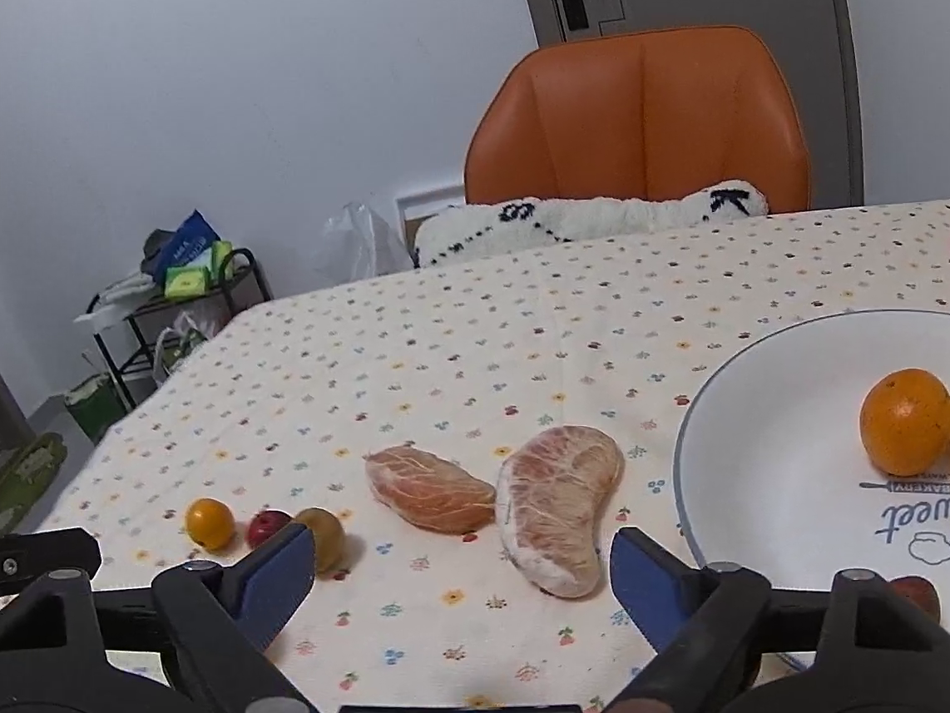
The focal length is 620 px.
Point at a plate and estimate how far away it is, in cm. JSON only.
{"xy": [778, 488], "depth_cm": 21.8}
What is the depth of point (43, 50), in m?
1.54
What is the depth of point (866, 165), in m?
1.42
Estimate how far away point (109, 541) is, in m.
0.31
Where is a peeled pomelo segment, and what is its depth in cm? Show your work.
Location: (561, 477)
Endpoints: (496, 496), (596, 516)
Span in pixels = √((596 − 496)² + (516 − 496)²) = 102 px
Actual span ≈ 4.1 cm
Depth = focal length × actual span / span in pixels = 620 × 4.1 / 102 = 24.9 cm
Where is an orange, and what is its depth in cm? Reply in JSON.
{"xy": [907, 409], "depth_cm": 18.9}
